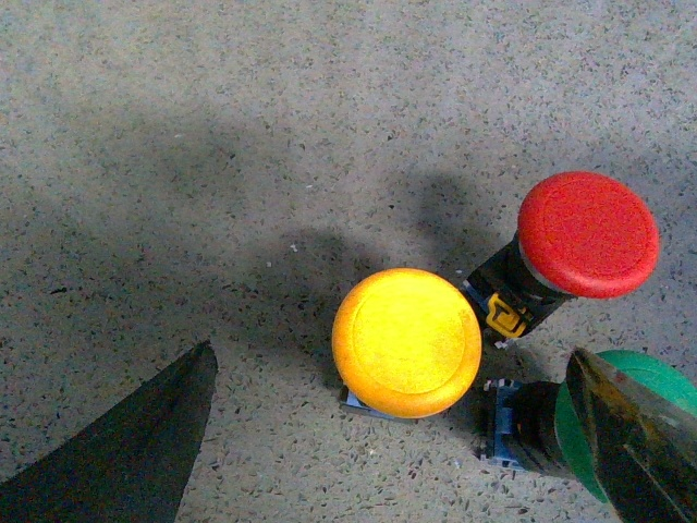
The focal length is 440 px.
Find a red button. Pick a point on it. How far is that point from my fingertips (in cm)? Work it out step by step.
Where the fingertips would meet: pixel (386, 359), depth ~ 10.2 cm
Red button: pixel (586, 231), depth ~ 11.4 cm
Forward = object depth - fingertip depth = 11.4 - 10.2 = 1.2 cm
Right of the fingertips ~ 5.4 cm
Down from the fingertips ~ -3.1 cm
Distance = sqrt(forward**2 + right**2 + down**2) = sqrt(1.2**2 + 5.4**2 + (-3.1)**2) = 6.3 cm
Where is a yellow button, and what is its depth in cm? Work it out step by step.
Pixel: (405, 337)
Edge pixels: (406, 268), (406, 417)
Apparent size = 417 - 268 = 149 px
Real size ~ 3.6 cm
Depth = focal length * real size / apparent size = 440 * 3.6 / 149 = 10.6 cm
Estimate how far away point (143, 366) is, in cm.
17.6
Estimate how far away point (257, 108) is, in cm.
22.3
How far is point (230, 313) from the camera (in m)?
0.183
